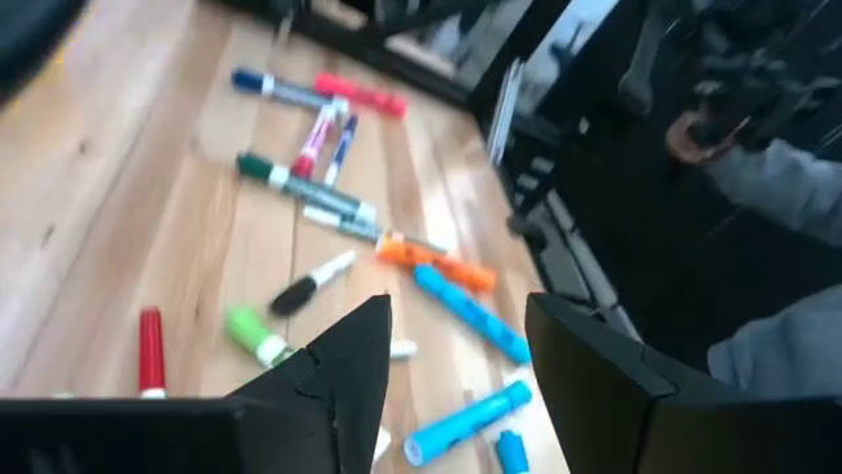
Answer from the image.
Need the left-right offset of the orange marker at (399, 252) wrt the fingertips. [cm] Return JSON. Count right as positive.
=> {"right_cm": -3.2}
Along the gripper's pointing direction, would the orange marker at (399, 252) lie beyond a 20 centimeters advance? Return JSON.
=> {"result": true}
